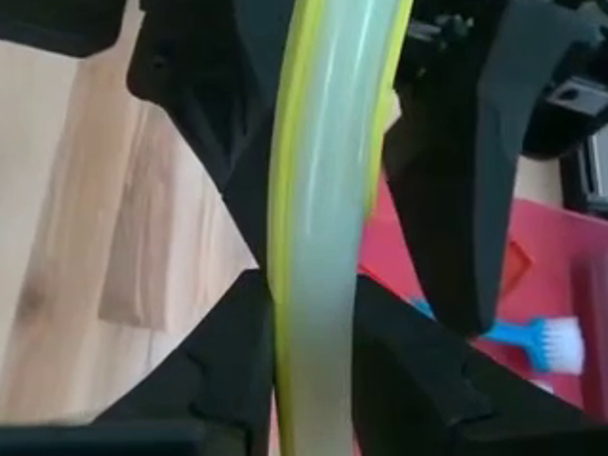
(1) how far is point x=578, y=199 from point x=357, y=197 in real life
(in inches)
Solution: 19.3 inches
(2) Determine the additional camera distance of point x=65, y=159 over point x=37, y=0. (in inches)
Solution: 7.6 inches
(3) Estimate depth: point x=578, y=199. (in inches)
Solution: 20.8 inches
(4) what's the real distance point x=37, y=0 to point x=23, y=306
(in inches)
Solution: 8.1 inches
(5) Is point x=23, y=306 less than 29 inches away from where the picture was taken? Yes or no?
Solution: yes
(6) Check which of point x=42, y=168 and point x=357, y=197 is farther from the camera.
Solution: point x=42, y=168
